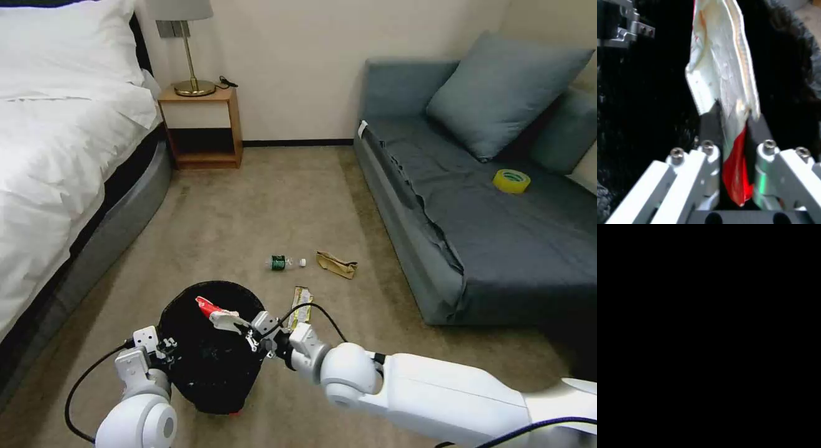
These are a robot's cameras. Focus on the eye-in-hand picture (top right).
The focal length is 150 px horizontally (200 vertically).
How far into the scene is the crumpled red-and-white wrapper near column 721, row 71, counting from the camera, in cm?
11.5 centimeters.
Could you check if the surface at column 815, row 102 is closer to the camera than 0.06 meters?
no
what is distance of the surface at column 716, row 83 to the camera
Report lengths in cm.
About 12.2 centimeters.
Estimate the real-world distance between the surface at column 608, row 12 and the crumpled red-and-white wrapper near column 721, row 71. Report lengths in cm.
Approximately 11.8 centimeters.
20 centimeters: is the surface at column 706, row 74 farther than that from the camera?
no
